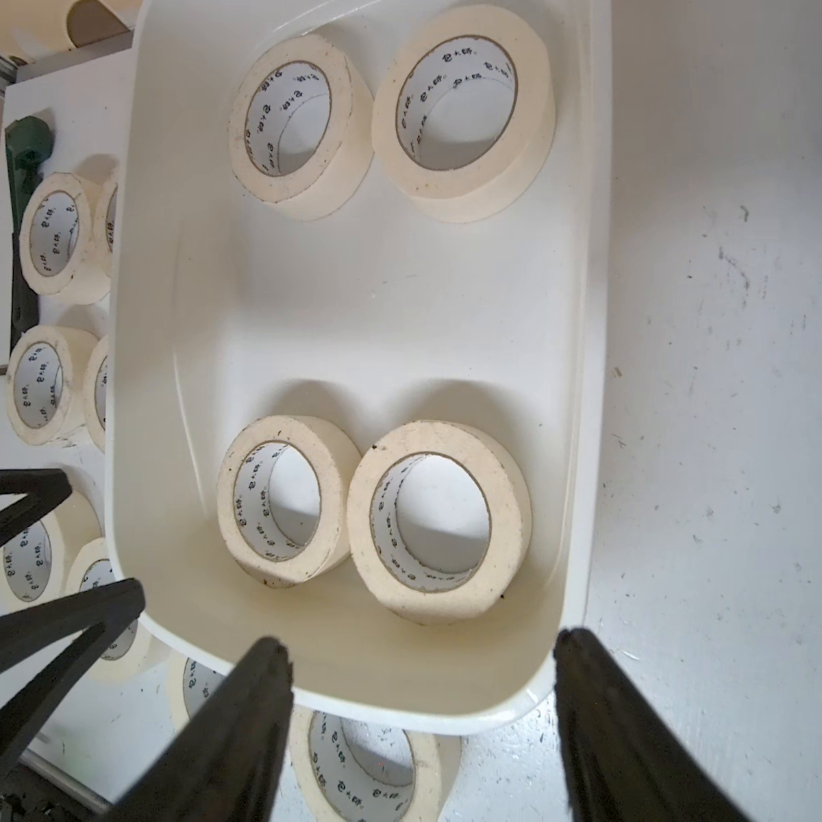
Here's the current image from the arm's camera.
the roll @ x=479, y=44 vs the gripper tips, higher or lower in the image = higher
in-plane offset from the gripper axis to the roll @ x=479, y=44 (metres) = 0.040 right / 0.148 up
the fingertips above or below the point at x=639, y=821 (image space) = above
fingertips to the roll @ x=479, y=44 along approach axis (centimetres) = 29.5
